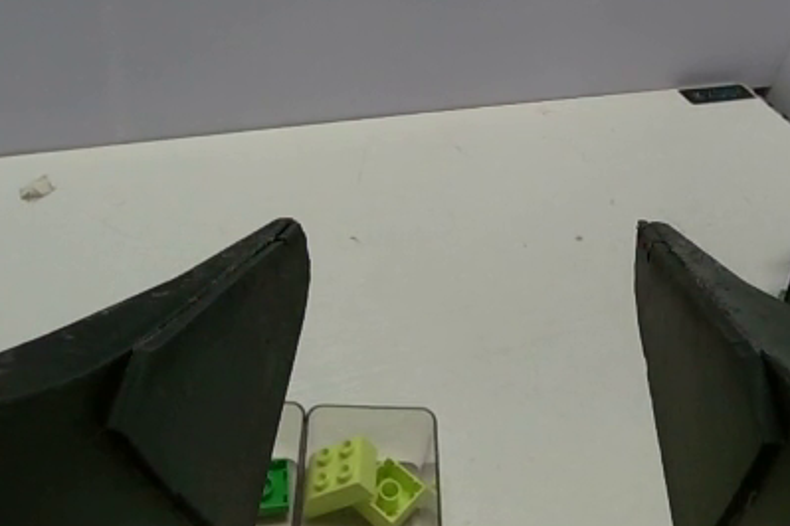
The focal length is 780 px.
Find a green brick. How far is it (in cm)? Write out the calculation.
Position in the image: (341, 469)
Endpoints: (307, 477), (375, 477)
Size in pixels = 375 - 307 = 68 px
Real size ≈ 4.1 cm
Depth = focal length · real size / size in pixels = 780 · 4.1 / 68 = 47.0 cm
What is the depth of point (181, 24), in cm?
66.3
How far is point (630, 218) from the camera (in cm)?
76.2
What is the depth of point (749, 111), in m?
0.981
